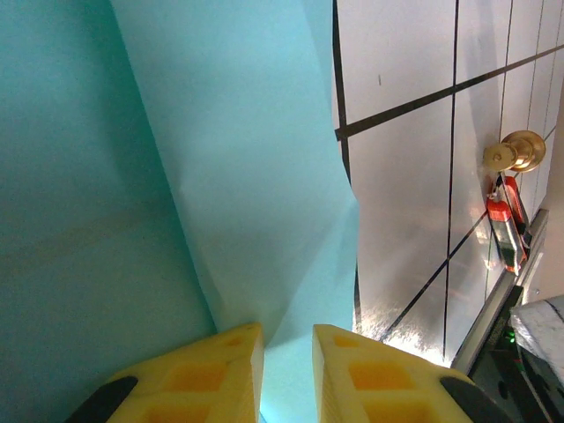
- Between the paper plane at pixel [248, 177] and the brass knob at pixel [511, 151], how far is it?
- The estimated distance from the paper plane at pixel [248, 177] to the brass knob at pixel [511, 151] is 21.0cm.
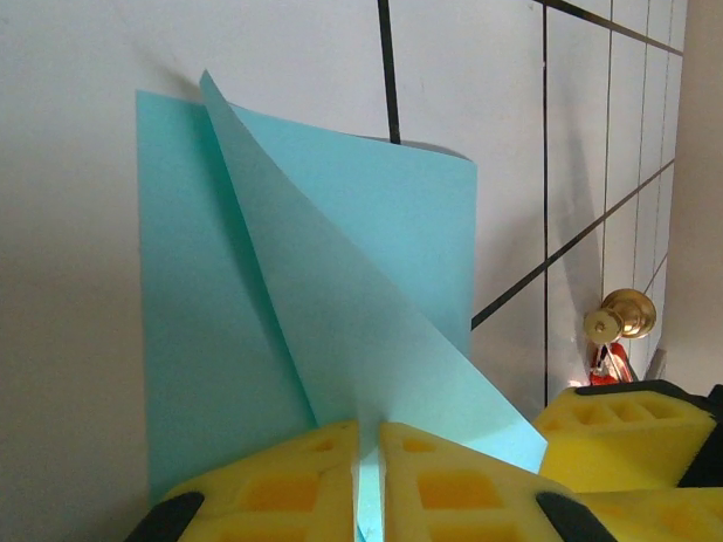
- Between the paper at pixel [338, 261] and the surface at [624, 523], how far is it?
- The estimated distance from the paper at pixel [338, 261] to the surface at [624, 523] is 9.1cm.
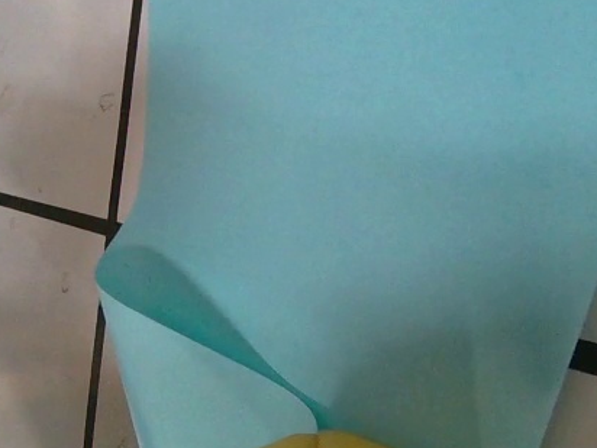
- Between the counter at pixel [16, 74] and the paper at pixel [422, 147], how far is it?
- The estimated distance from the counter at pixel [16, 74] to the paper at pixel [422, 147] is 13.7cm.
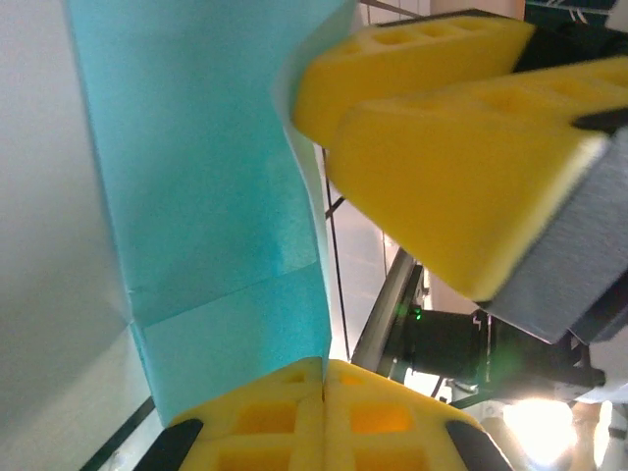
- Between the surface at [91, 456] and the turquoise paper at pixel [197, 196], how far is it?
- The estimated distance from the surface at [91, 456] to the turquoise paper at pixel [197, 196] is 6.2cm.
